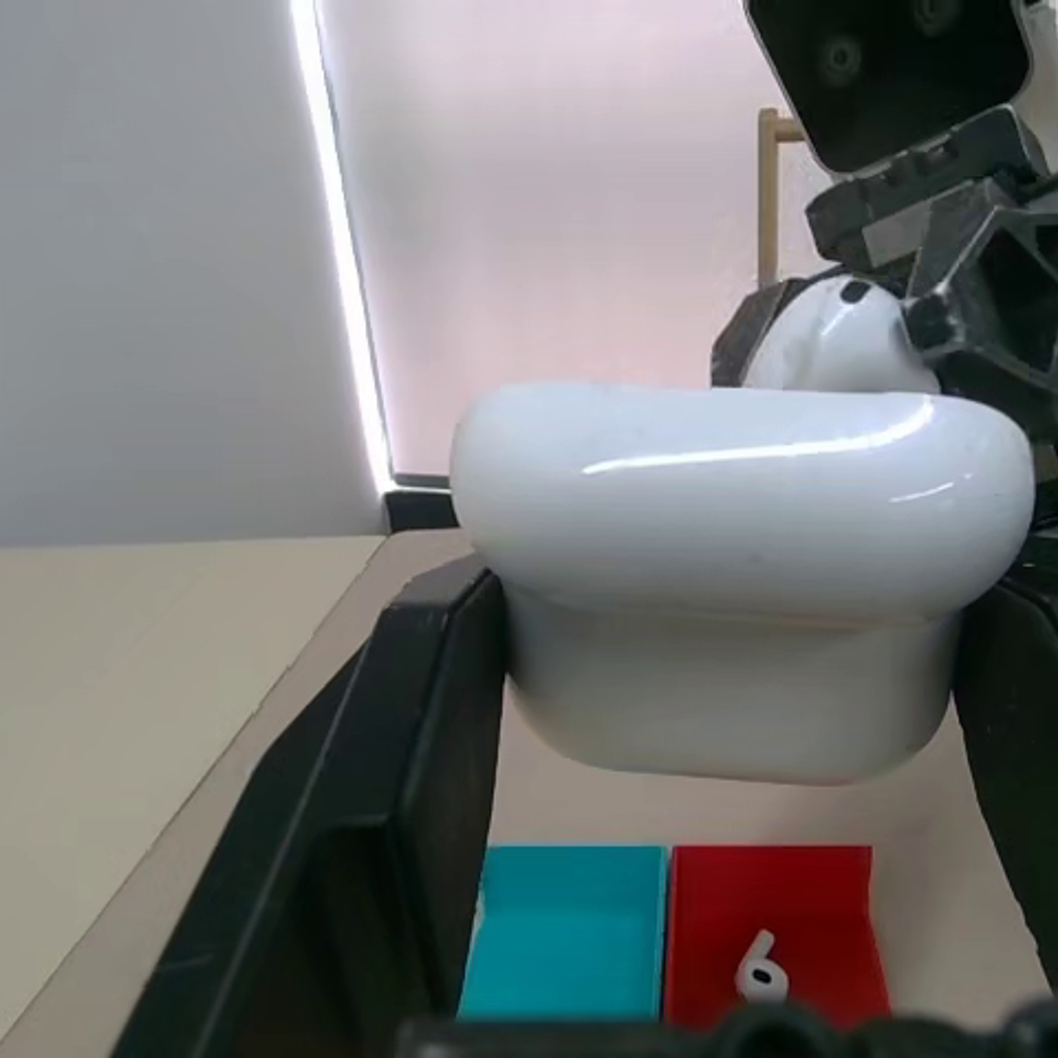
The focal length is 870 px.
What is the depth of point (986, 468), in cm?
7.6
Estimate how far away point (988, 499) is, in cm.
7.5
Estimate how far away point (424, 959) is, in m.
0.067
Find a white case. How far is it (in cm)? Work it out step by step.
Location: (743, 574)
Edge pixels: (499, 577), (984, 593)
Apparent span = sqrt((984 - 499)^2 + (593 - 577)^2) = 485 px
Actual span ≈ 4.6 cm
Distance from the camera = focal length * actual span / apparent span = 870 * 4.6 / 485 = 8.3 cm
